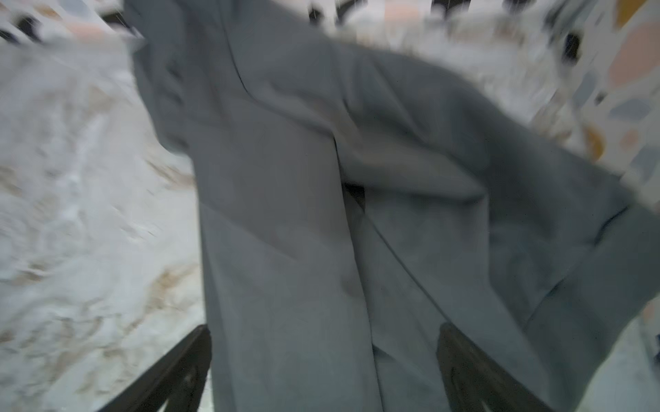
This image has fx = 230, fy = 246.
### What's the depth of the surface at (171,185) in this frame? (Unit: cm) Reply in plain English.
Estimated at 29.6 cm.

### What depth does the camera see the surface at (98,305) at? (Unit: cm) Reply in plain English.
About 26.4 cm.

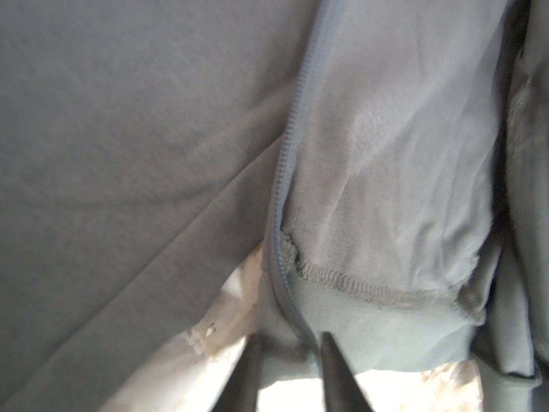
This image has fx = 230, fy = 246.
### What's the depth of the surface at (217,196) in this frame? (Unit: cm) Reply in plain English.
Estimated at 8.6 cm.

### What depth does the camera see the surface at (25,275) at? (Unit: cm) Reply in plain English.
About 6.8 cm.

